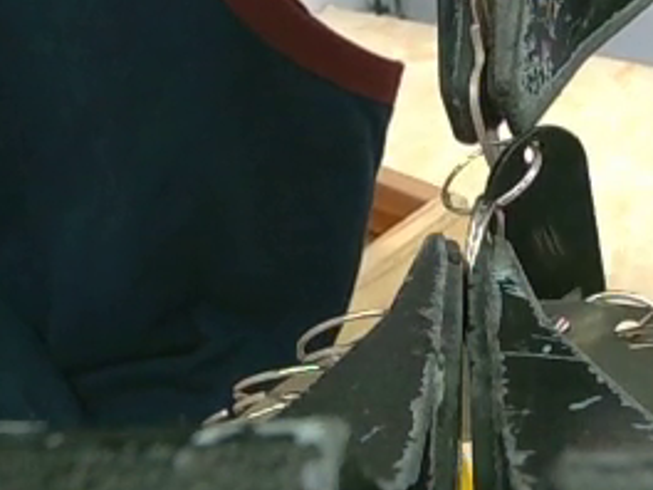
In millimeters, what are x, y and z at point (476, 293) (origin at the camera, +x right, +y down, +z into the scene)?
(19, 6, 119)

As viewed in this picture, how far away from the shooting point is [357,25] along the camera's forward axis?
90.4cm

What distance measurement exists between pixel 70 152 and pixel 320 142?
0.309 ft

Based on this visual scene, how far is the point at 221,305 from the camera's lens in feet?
1.368

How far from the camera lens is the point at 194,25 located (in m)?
0.340

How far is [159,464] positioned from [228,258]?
36.2 cm

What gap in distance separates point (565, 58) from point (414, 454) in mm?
115

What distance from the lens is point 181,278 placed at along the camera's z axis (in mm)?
404

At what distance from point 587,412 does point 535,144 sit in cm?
8.7

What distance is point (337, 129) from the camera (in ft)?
1.233

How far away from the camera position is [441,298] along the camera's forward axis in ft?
0.381

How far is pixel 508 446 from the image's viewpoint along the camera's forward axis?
7.4 cm

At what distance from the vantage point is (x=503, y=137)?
0.163m

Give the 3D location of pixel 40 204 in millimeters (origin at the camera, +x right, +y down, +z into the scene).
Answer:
(-113, -18, 408)

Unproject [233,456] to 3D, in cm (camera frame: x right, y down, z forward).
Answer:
(-0.3, 0.7, 3.6)

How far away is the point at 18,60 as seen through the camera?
368 millimetres

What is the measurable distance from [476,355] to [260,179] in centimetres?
27.9

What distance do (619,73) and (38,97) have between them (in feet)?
1.630
